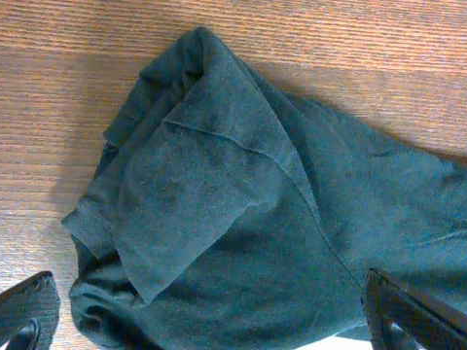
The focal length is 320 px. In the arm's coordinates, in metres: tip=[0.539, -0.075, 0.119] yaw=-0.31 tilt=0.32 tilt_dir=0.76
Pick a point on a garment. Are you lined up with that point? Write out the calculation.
Garment: pixel (222, 185)
Going straight down, the gripper lands at: (187, 209)
Offset right in the image ≈ 0.020 m
Offset up in the image ≈ 0.014 m
Image right, in the arm's axes = (cos(yaw), sin(yaw)) = (cos(-0.31), sin(-0.31)) = (0.952, -0.305)
Image up, in the arm's axes = (-sin(yaw), cos(yaw)) = (0.305, 0.952)
Move = offset right × image right + offset up × image up = 0.020 × (0.952, -0.305) + 0.014 × (0.305, 0.952) = (0.023, 0.007) m
New position = tip + move = (0.539, -0.075) + (0.023, 0.007) = (0.562, -0.068) m
Distance to move = √(0.023² + 0.007²) = 0.024 m
Lined up (within 0.02 m)? 0.024 ≥ 0.02, so no
